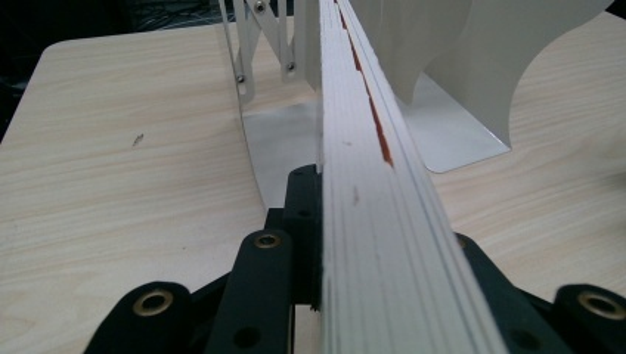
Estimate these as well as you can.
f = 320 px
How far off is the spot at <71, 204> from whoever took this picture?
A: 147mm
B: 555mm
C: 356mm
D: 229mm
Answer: D
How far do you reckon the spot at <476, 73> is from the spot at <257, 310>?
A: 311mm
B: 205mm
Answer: A
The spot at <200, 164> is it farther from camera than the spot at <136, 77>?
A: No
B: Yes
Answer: A
